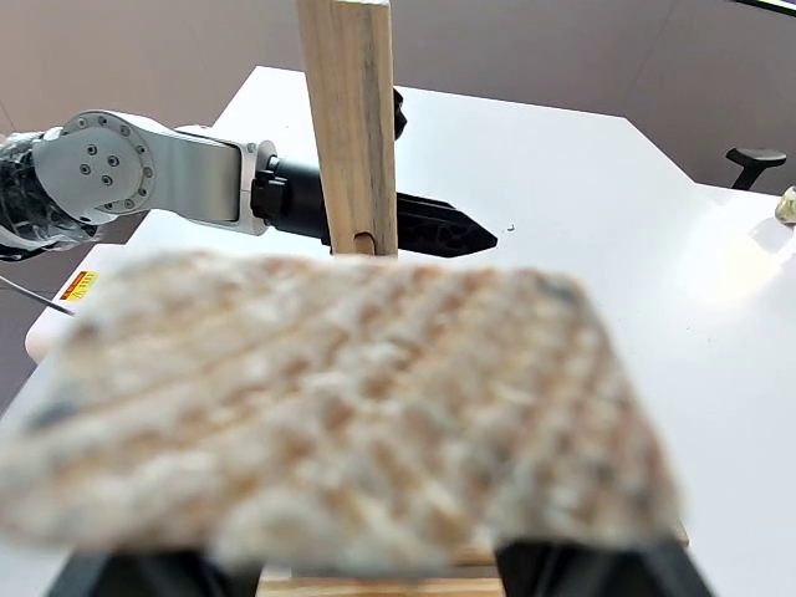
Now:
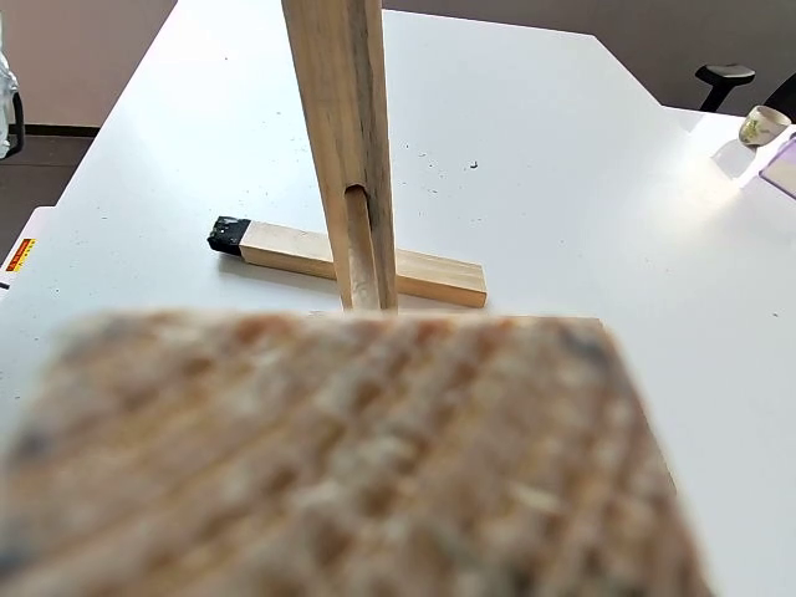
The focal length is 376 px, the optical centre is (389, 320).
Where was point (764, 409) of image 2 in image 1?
out of view
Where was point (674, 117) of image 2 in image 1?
[706, 193]
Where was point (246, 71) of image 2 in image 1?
[304, 139]
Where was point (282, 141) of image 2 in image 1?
hidden
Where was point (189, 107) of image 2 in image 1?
hidden
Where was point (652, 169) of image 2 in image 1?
[687, 241]
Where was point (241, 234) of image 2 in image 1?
hidden
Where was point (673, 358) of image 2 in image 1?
[719, 432]
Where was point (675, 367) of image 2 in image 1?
[722, 442]
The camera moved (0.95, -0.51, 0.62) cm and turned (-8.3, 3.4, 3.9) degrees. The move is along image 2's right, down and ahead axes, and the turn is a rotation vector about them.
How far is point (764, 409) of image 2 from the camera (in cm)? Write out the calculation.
In image 1: out of view, so can't triangulate
Depth ~ 28.7 cm
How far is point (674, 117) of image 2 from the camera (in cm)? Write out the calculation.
In image 1: (706, 193)
Lens distortion: small
Corrected for the turn = (706, 193) rotated by (8.3, -3.4, -3.9) degrees = (677, 115)
Parallax in x = 677 - 674 = 3 px, too small to triangulate
Depth ~ 54.6 cm
